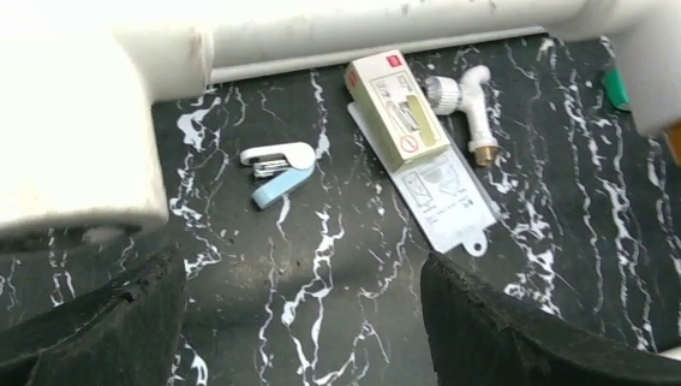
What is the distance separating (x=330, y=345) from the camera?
0.46m

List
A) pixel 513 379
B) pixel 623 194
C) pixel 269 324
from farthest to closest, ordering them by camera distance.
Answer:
pixel 623 194 → pixel 269 324 → pixel 513 379

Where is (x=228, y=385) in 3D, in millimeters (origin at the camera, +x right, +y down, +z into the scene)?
(-94, 161, 426)

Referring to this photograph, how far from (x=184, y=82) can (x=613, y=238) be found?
55.5 cm

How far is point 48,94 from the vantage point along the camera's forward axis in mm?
78

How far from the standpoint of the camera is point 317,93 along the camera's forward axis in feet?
1.71

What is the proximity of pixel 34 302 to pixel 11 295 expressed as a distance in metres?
0.02

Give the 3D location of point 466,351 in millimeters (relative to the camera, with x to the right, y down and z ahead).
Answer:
(26, 33, 110)

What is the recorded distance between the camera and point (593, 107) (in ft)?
1.95

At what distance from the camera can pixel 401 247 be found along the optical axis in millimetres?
496

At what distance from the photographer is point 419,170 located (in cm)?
51.5

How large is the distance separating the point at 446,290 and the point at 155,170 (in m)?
0.07

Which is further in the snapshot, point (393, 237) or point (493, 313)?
point (393, 237)

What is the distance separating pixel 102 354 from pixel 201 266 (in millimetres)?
370

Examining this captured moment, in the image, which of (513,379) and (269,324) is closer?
(513,379)

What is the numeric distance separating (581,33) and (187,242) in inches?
15.23

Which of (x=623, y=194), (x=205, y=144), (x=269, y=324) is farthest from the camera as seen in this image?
(x=623, y=194)

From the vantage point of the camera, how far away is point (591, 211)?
556 millimetres

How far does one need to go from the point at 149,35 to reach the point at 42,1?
0.02 meters

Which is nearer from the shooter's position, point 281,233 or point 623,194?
point 281,233

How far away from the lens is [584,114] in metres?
0.59

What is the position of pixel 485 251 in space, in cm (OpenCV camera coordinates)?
(14.1, 5.8, 51.5)

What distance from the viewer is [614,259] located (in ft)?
1.79
